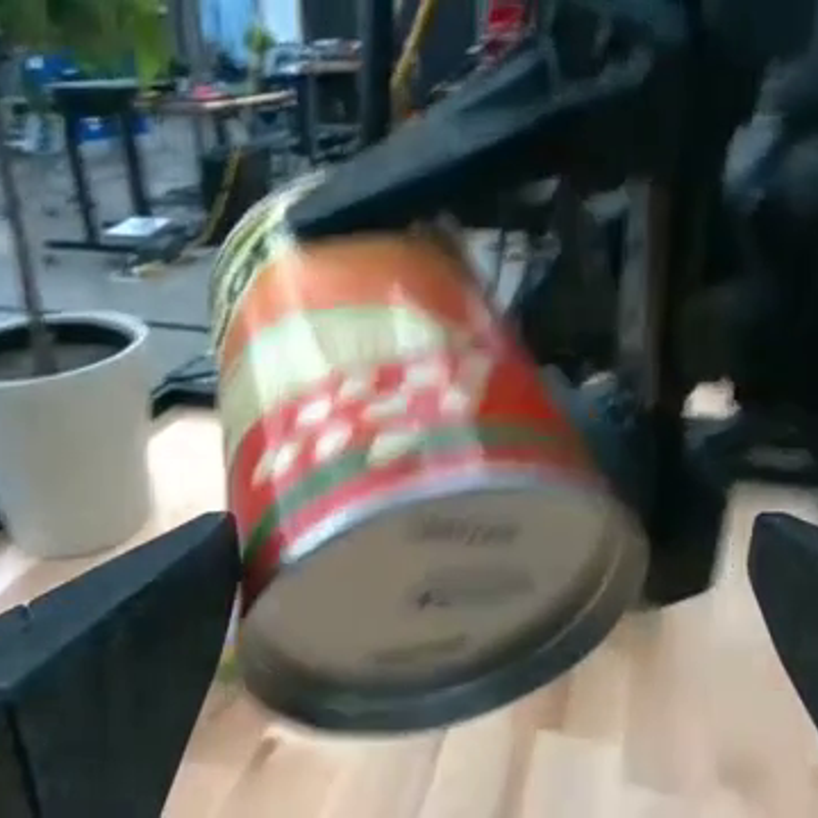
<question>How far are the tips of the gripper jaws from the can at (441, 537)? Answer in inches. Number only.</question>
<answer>0.4</answer>
